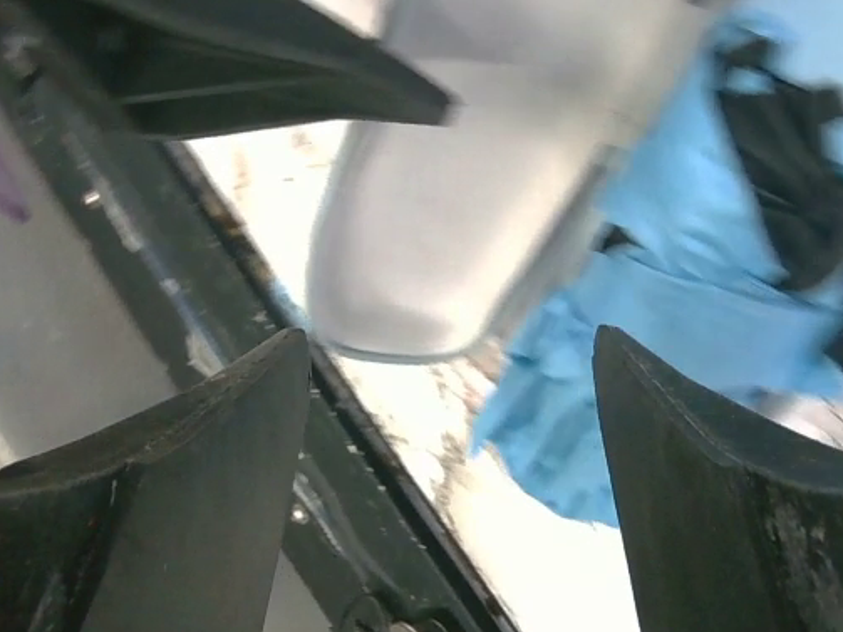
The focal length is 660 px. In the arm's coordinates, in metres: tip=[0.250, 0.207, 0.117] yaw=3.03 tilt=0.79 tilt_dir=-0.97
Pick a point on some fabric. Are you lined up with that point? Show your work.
Fabric: pixel (746, 259)
Going straight down, the gripper lands at: (562, 272)
Offset right in the image: about 0.053 m
Offset up in the image: about 0.017 m
Image right, in the arm's axes = (cos(yaw), sin(yaw)) = (cos(3.03), sin(3.03)) = (-0.994, 0.111)
Image up, in the arm's axes = (-sin(yaw), cos(yaw)) = (-0.111, -0.994)
Move = offset right * image right + offset up * image up = 0.053 * (-0.994, 0.111) + 0.017 * (-0.111, -0.994) = (-0.055, -0.011) m
Target = tip + move = (0.250, 0.207) + (-0.055, -0.011) = (0.195, 0.196) m
Length of the move = sqrt((-0.055)^2 + (-0.011)^2) = 0.056 m
Lined up (within 0.02 m)? 0.056 >= 0.02, so no
